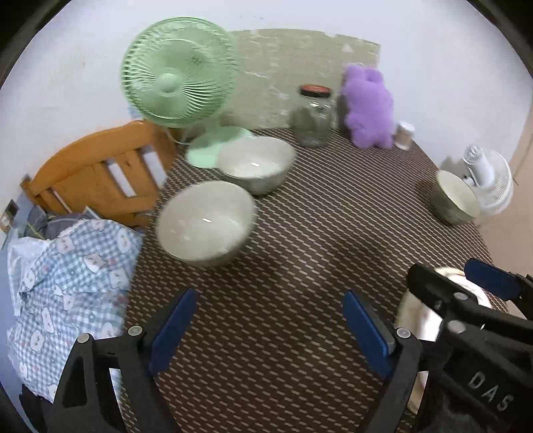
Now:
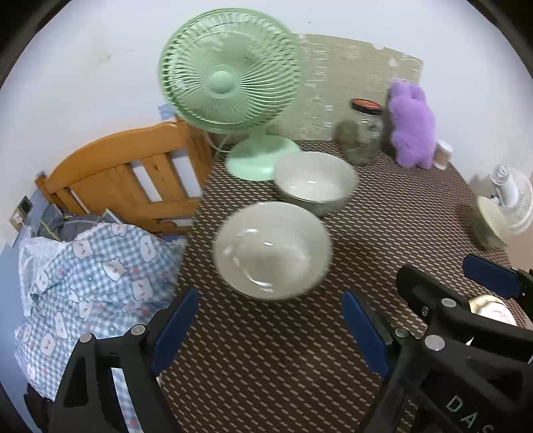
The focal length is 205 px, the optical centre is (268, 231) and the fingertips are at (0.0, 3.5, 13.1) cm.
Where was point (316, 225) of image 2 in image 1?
[246, 197]
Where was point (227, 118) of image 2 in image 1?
[174, 113]
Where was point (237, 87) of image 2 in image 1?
[181, 85]
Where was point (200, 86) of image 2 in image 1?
[152, 87]
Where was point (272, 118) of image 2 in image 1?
[216, 109]
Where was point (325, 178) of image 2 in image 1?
[269, 159]
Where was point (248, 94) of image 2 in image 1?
[191, 90]
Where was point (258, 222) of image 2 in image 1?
[195, 203]
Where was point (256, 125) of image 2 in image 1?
[203, 117]
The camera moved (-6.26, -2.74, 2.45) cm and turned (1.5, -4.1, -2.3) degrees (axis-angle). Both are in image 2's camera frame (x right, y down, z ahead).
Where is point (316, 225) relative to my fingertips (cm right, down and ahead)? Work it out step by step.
In image 1: (246, 197)
Lens distortion: small
Without the rotation = (246, 197) rotated by (-1.5, 4.1, 2.3) degrees = (262, 202)
Shift in x = 262 - 316 = -54 px
Pixels from centre = 262 - 268 = -6 px
Depth = (focal length × move right - pixels from centre × move ahead) / shift = (205 × (-6.26) - (-6) × 2.45) / (-54) = (-1283.3 - (-14.7)) / (-54) = -1268.6 / (-54) = 23.5 cm
Right of the camera ≈ 5.7 cm
Down from the camera ≈ -0.7 cm
Offset = (right, down, depth) - fingertips = (5.7, -0.7, 23.5) - (0.0, 3.5, 13.1) = (5.7, -4.2, 10.4) cm
Is that point where the fingertips would close? no
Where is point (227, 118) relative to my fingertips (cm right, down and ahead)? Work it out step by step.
In image 1: (174, 113)
Lens distortion: too large to triangulate
Estimated depth ≈ 26.0 cm
Right of the camera ≈ -6.0 cm
Down from the camera ≈ -16.5 cm
Offset = (right, down, depth) - fingertips = (-6.0, -16.5, 26.0) - (0.0, 3.5, 13.1) = (-6.0, -20.0, 12.9) cm
Is that point where the fingertips would close? no
